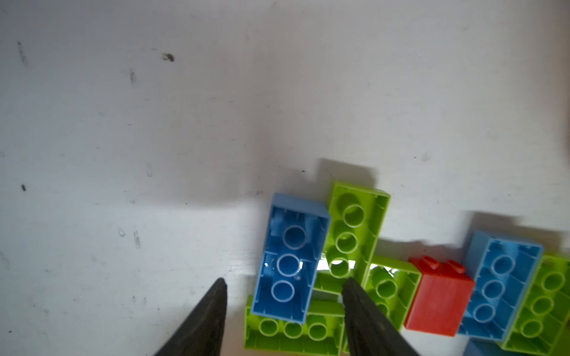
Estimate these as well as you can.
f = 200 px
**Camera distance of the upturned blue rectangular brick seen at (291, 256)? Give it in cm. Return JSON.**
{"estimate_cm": 11.3}

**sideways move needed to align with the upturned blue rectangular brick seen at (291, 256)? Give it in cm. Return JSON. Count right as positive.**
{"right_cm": 0.5}

